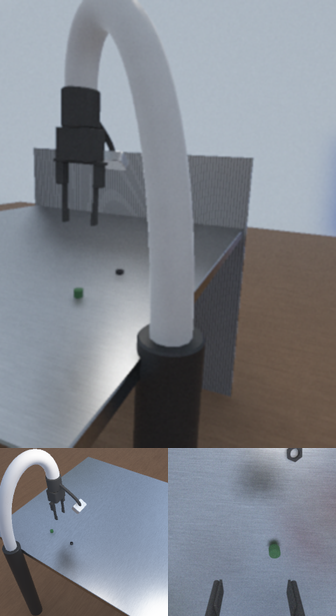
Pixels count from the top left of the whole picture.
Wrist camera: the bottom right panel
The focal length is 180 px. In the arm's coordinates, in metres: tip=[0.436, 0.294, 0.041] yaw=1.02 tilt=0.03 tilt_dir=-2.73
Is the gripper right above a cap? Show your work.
Cap: at (274, 551)
Going straight down, the gripper lands at: (257, 520)
Error right in the image ~ 0.027 m
Error up in the image ~ -0.043 m
Image right, in the arm's axes = (cos(yaw), sin(yaw)) = (cos(1.02), sin(1.02)) = (0.523, 0.852)
Image up, in the arm's axes = (-sin(yaw), cos(yaw)) = (-0.852, 0.523)
Move = error right * image right + error up * image up = 0.027 * (0.523, 0.852) + (-0.043) * (-0.852, 0.523) = (0.051, 0.001) m
Target = tip + move = (0.436, 0.294) + (0.051, 0.001) = (0.487, 0.295) m
Length of the move = sqrt(0.051**2 + 0.001**2) = 0.051 m
Lined up (within 0.02 m)? 0.051 >= 0.02, so no
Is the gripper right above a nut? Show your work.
Nut: at (297, 457)
Going straight down, the gripper lands at: (257, 520)
Error right in the image ~ 0.045 m
Error up in the image ~ 0.085 m
Image right, in the arm's axes = (cos(yaw), sin(yaw)) = (cos(1.02), sin(1.02)) = (0.523, 0.852)
Image up, in the arm's axes = (-sin(yaw), cos(yaw)) = (-0.852, 0.523)
Move = error right * image right + error up * image up = 0.045 * (0.523, 0.852) + 0.085 * (-0.852, 0.523) = (-0.049, 0.083) m
Target = tip + move = (0.436, 0.294) + (-0.049, 0.083) = (0.387, 0.377) m
Length of the move = sqrt((-0.049)**2 + 0.083**2) = 0.096 m
Lined up (within 0.02 m)? 0.096 >= 0.02, so no
